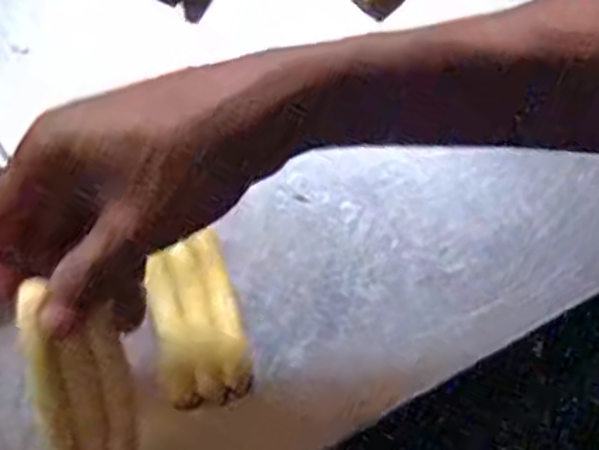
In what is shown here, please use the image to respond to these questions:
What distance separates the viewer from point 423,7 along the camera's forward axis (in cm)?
51.7

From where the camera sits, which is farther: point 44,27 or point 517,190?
point 44,27

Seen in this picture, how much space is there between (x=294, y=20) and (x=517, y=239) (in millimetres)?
195

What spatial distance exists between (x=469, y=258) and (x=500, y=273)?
20 mm

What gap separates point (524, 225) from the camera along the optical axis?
46.1cm

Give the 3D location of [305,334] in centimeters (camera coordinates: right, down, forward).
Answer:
(0.3, 6.0, 45.0)

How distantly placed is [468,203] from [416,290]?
2.26 inches

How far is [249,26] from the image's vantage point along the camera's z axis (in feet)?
1.71

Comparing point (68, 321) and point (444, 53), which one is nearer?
point (444, 53)

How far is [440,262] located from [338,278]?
57 mm

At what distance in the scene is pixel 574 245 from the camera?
0.46m

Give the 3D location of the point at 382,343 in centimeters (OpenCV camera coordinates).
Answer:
(4.5, 6.4, 44.9)

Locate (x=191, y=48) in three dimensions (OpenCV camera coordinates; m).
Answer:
(-0.067, -0.109, 0.518)

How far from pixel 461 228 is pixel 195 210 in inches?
7.22

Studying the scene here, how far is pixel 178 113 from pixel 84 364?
120mm

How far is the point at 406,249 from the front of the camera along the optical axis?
0.46 m

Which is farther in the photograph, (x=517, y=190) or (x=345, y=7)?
(x=345, y=7)

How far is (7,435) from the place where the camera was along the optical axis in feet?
1.44

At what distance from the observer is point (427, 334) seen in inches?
17.76

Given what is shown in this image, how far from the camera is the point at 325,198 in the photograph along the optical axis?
47.4 cm

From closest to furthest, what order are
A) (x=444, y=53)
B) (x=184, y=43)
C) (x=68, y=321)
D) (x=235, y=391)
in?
(x=444, y=53) < (x=68, y=321) < (x=235, y=391) < (x=184, y=43)

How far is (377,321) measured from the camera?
451 millimetres

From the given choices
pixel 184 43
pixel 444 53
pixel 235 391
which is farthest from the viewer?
pixel 184 43
